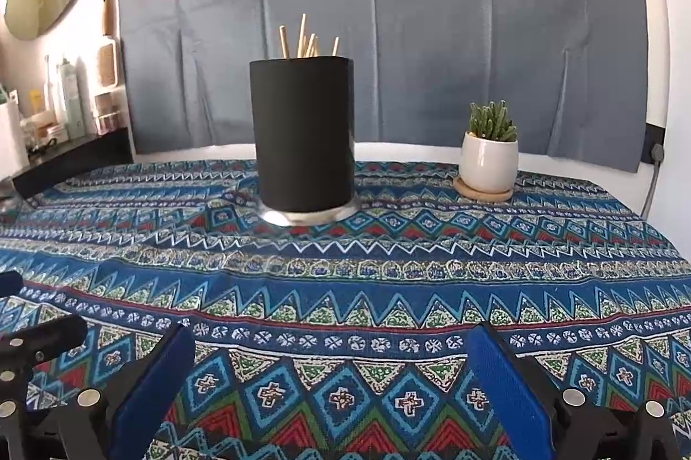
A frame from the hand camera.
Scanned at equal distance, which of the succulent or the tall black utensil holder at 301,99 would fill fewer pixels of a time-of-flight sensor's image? The succulent
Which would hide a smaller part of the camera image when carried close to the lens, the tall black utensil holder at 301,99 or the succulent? The succulent
